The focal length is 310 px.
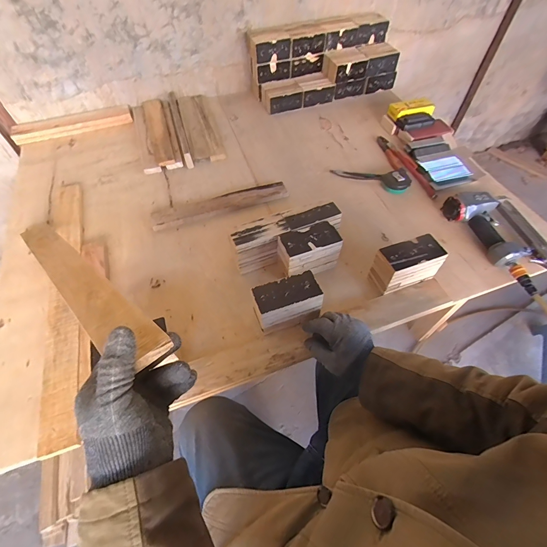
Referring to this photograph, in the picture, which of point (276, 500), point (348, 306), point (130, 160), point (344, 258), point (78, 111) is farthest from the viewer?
point (78, 111)

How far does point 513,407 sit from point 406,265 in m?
0.281

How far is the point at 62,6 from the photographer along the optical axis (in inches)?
30.81

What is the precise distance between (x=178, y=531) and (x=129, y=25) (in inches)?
44.09

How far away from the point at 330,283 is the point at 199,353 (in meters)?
0.305

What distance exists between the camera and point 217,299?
2.112 ft

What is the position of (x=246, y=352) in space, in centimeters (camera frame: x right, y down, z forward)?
(-4.9, 14.2, 55.5)

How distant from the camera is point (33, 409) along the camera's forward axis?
0.513 meters

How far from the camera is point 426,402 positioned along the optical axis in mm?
426

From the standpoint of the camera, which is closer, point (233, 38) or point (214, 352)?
point (214, 352)

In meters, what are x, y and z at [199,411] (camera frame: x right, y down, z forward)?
(-0.145, 0.268, 0.598)

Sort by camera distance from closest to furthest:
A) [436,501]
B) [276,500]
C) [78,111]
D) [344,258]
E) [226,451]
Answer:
[436,501], [276,500], [226,451], [344,258], [78,111]

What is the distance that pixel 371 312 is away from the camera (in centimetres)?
60.8

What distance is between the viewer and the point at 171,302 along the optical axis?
627mm

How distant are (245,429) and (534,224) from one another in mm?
800

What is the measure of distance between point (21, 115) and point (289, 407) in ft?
4.099

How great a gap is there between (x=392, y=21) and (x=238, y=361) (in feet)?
3.869

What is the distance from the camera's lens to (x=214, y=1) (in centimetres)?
85.8

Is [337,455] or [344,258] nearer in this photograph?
[337,455]

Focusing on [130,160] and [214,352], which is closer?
[214,352]

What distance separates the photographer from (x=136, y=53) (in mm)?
891

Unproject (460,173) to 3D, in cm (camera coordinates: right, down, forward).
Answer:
(51.6, -27.7, 84.9)

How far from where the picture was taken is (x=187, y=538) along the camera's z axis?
0.814 ft
